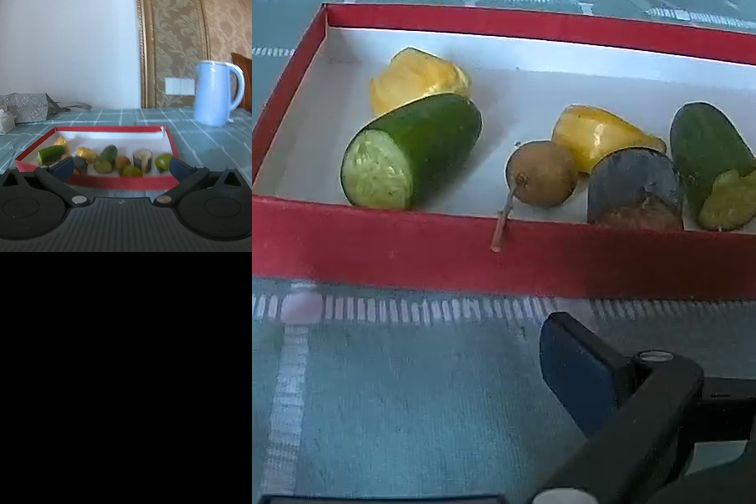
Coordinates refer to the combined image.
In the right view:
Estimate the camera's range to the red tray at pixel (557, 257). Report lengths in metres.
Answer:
0.194 m.
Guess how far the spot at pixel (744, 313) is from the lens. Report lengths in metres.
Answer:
0.214 m.
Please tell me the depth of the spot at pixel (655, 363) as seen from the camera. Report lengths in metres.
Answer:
0.108 m.
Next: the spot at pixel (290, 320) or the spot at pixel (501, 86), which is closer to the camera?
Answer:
The spot at pixel (290, 320).
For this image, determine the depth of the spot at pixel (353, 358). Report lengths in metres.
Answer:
0.180 m.
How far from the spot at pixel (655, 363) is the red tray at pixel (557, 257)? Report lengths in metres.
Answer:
0.089 m.
